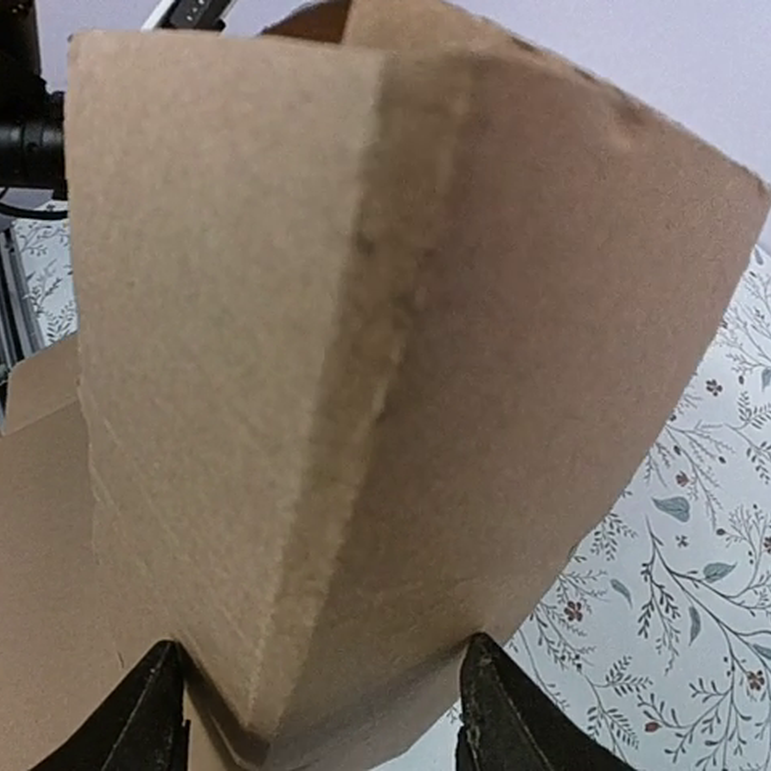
Is the flower-patterned table cover @ column 677, row 635 to be moved right or left in the image to line up with the gripper, which stays still? Answer: left
Vertically in the frame, which direction is the paper box @ column 305, row 256 from the flower-patterned table cover @ column 677, row 635: down or up? Answer: up
In the photo, does the flower-patterned table cover @ column 677, row 635 lie right or left of the paper box @ column 305, row 256? Answer: right
In terms of distance from the camera, is the paper box @ column 305, row 256 closer or farther than the flower-patterned table cover @ column 677, row 635? Answer: closer
